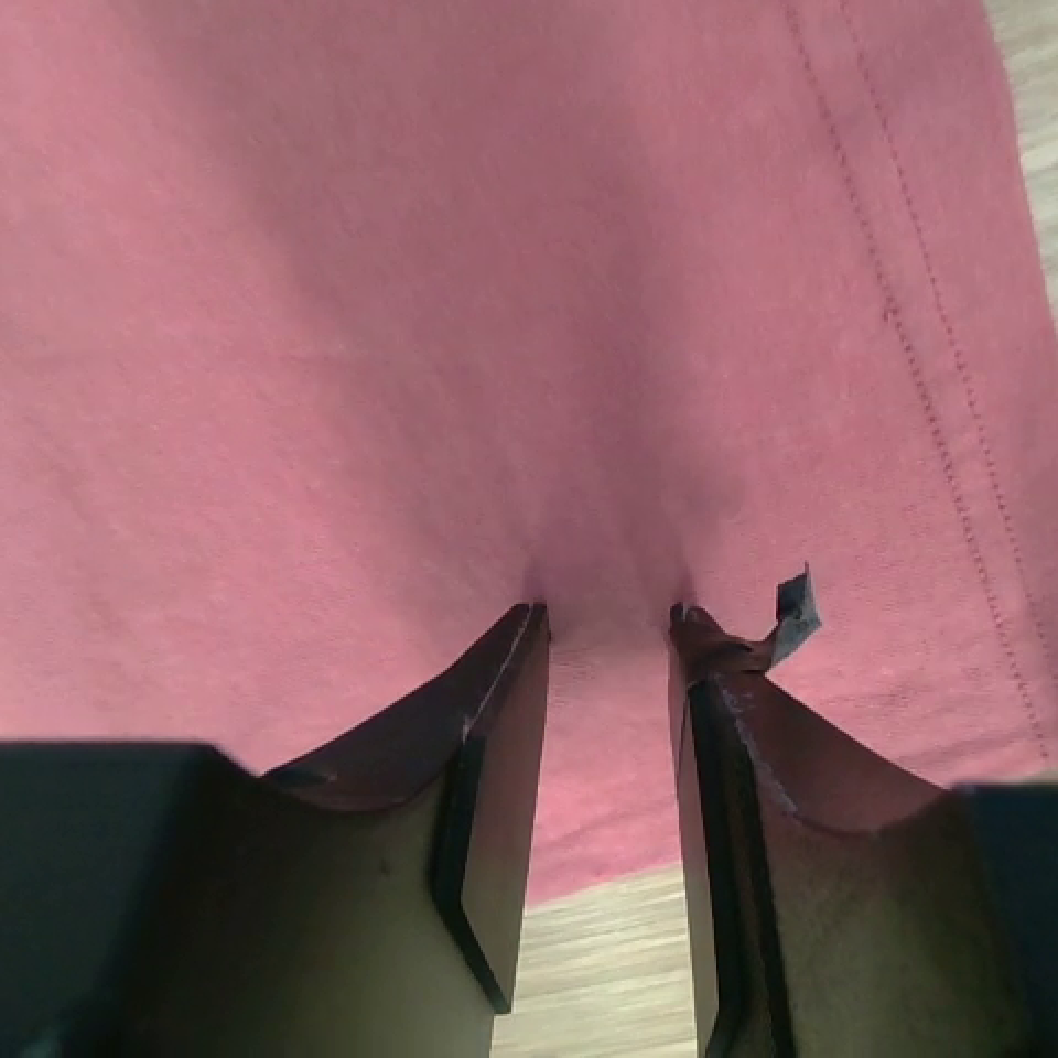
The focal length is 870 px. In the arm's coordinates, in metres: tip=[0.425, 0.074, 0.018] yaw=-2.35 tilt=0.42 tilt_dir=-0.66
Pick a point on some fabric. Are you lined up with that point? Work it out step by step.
Fabric: at (349, 325)
Where the gripper would land: (605, 620)
Offset right in the picture ≈ -0.038 m
Offset up in the picture ≈ 0.053 m
Picture right, in the arm's axes = (cos(yaw), sin(yaw)) = (cos(-2.35), sin(-2.35)) = (-0.703, -0.711)
Picture up, in the arm's axes = (-sin(yaw), cos(yaw)) = (0.711, -0.703)
Move = offset right × picture right + offset up × picture up = -0.038 × (-0.703, -0.711) + 0.053 × (0.711, -0.703) = (0.064, -0.010) m
Target = tip + move = (0.425, 0.074) + (0.064, -0.010) = (0.489, 0.064) m
Distance to move = √(0.064² + (-0.010)²) = 0.065 m
Lined up (within 0.02 m)? 0.065 ≥ 0.02, so no
